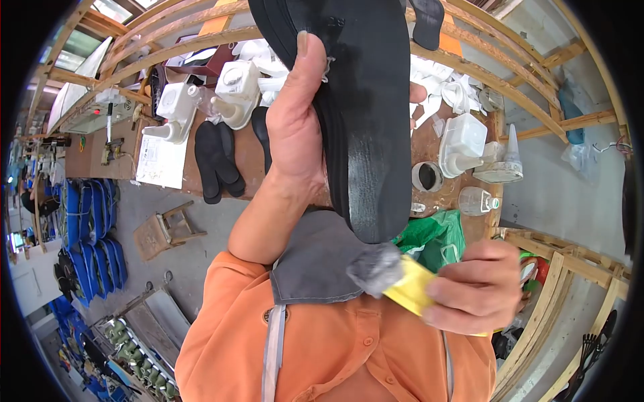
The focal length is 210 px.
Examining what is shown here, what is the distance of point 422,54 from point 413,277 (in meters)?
0.381

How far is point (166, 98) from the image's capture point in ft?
1.522

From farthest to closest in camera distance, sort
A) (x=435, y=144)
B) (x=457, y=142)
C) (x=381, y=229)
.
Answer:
(x=435, y=144) → (x=457, y=142) → (x=381, y=229)

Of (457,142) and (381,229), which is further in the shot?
(457,142)

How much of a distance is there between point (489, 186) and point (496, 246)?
0.691 metres

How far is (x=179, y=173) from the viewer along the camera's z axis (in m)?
0.614

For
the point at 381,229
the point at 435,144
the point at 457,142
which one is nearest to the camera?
the point at 381,229

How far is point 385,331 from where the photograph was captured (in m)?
0.193

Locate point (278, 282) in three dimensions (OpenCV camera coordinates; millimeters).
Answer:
(-54, 93, 242)

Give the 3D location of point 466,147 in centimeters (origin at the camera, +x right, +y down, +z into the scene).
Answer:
(42.5, -17.8, 48.1)

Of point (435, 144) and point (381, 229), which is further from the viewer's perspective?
point (435, 144)

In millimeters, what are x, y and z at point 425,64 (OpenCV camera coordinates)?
(336, -464, 488)

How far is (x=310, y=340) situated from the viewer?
0.575 feet

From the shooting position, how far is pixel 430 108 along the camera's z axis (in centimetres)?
56.7

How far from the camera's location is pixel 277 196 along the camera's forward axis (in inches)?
7.59

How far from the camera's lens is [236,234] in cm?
27.3

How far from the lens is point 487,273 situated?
0.112m

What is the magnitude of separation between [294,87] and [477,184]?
75.5cm

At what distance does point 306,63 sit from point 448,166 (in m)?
0.603

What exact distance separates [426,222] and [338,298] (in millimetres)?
518

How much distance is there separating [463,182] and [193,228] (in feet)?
5.271

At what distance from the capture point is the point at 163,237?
89.6cm
